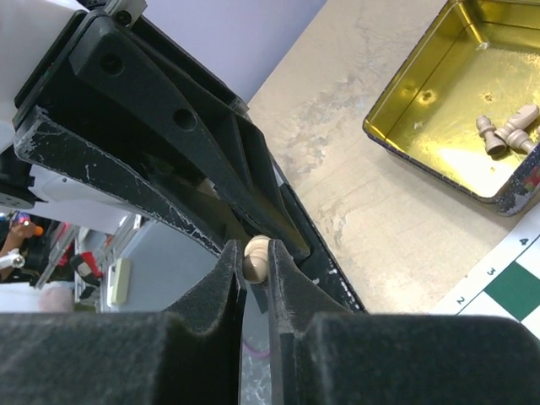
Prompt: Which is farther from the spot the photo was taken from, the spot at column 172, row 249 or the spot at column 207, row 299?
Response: The spot at column 172, row 249

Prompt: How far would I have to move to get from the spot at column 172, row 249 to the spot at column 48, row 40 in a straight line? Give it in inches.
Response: 24.9 inches

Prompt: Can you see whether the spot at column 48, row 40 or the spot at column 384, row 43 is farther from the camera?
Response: The spot at column 384, row 43

